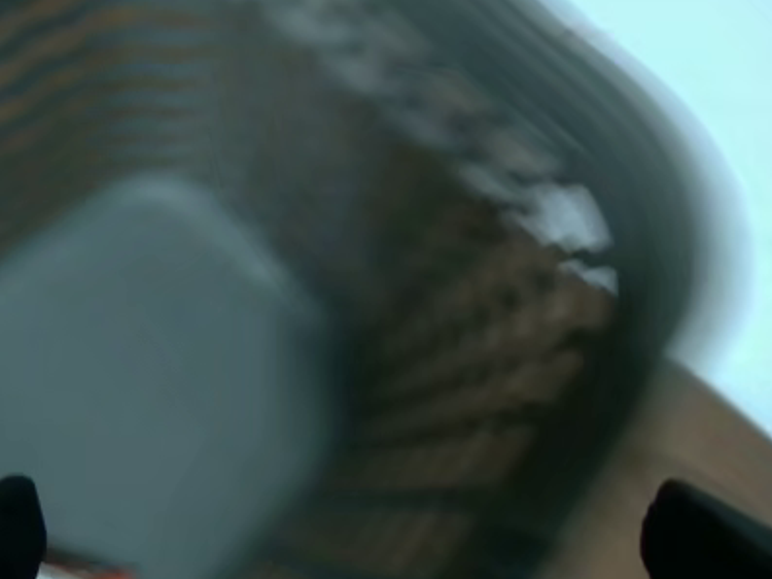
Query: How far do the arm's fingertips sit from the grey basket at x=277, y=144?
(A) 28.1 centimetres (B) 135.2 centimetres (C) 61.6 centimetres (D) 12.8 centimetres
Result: (A) 28.1 centimetres
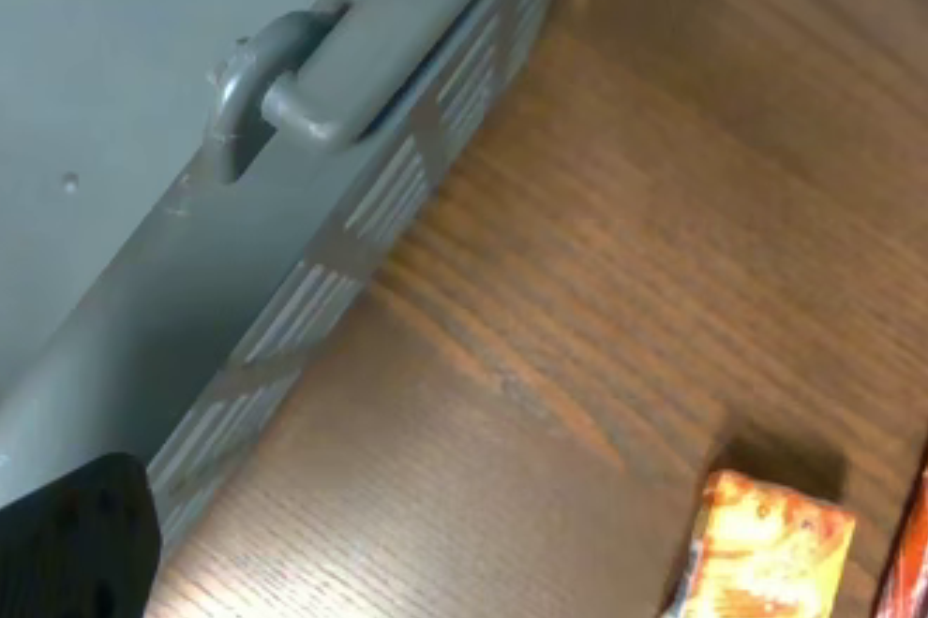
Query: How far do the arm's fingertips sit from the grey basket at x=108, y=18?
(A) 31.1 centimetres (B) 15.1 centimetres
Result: (A) 31.1 centimetres
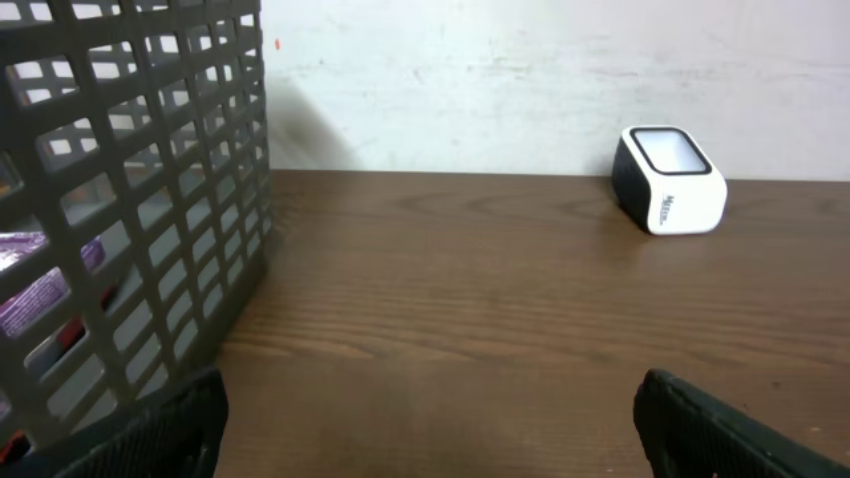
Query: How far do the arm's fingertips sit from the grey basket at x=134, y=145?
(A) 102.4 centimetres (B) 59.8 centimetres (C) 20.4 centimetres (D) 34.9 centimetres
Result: (C) 20.4 centimetres
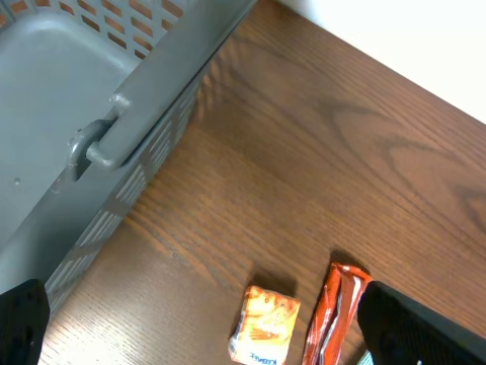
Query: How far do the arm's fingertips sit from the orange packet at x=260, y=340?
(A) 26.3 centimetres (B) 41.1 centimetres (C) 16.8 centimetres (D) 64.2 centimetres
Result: (A) 26.3 centimetres
